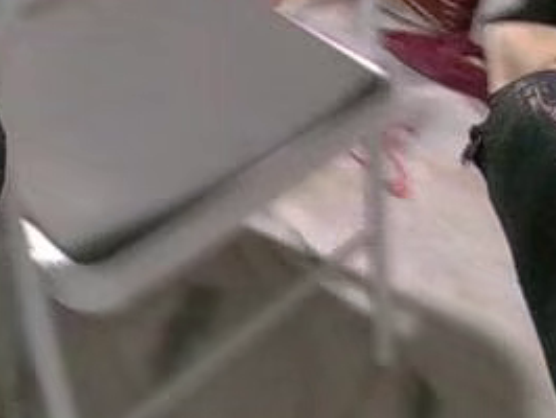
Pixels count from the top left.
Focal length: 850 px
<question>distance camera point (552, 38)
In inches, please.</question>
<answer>Depth: 56.5 inches.</answer>
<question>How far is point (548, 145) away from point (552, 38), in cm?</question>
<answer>143.4 centimeters or so.</answer>
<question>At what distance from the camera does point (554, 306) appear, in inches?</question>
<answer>Maybe 3.6 inches.</answer>
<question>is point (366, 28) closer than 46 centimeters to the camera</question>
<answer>Nope</answer>
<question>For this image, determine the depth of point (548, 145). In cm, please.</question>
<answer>Looks like 9.2 centimeters.</answer>
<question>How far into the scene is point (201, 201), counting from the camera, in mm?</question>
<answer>Looks like 660 millimeters.</answer>
